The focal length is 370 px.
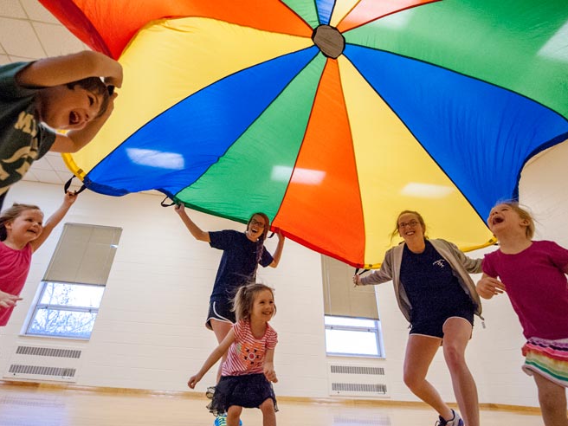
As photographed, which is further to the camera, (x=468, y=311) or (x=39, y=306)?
(x=39, y=306)

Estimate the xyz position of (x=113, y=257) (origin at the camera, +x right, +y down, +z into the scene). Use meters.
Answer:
(-2.44, 0.64, 5.29)

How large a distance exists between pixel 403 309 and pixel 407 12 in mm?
1590

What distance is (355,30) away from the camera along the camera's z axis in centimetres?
205

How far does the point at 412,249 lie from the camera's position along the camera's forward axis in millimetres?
2098

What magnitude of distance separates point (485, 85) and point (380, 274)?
125cm

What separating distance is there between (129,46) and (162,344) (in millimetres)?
3959

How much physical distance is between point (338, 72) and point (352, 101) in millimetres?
210

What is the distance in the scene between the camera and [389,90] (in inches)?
90.8

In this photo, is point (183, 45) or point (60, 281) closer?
point (183, 45)

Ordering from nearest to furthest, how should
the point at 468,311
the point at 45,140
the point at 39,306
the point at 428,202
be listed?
the point at 45,140, the point at 468,311, the point at 428,202, the point at 39,306

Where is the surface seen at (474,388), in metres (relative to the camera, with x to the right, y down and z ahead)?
(0.85, 0.78, 1.64)

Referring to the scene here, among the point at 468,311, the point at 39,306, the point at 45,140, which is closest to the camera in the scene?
the point at 45,140

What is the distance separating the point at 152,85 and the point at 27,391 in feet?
12.1

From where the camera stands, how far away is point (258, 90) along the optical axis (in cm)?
233

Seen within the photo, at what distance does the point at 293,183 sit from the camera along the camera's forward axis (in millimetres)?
2668

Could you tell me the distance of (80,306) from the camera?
4944 millimetres

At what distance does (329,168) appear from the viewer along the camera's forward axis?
8.53 ft

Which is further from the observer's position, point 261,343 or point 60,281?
point 60,281

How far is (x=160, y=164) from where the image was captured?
235 centimetres

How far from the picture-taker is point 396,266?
2.12 metres

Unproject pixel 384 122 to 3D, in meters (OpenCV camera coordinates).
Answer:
(0.67, -0.60, 2.43)

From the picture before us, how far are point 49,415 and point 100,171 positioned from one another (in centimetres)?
153
